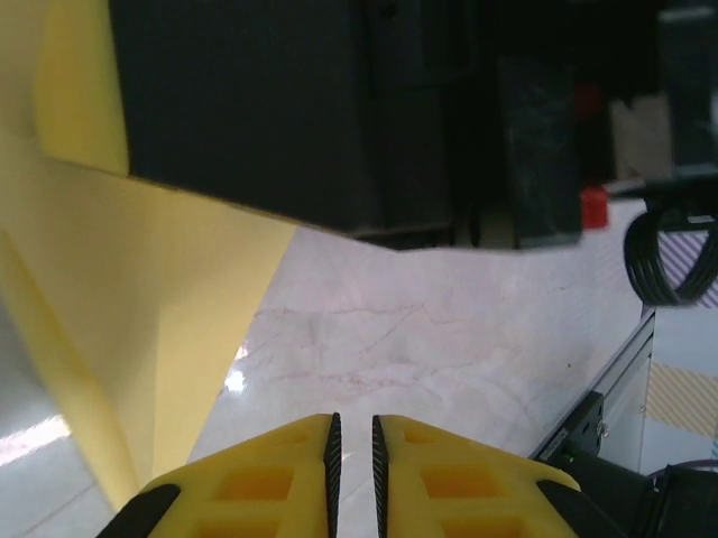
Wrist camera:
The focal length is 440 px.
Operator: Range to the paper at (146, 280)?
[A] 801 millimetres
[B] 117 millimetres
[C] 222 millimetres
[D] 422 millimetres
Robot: [B] 117 millimetres
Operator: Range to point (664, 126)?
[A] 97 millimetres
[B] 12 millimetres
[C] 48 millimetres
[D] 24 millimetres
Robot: [C] 48 millimetres
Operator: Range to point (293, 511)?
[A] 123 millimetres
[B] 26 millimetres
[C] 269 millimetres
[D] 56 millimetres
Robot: [D] 56 millimetres
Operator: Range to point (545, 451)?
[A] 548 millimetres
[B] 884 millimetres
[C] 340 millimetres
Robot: [C] 340 millimetres
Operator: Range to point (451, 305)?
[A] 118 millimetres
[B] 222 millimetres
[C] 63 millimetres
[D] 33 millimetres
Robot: [B] 222 millimetres
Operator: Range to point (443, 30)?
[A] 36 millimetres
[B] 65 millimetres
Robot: [B] 65 millimetres
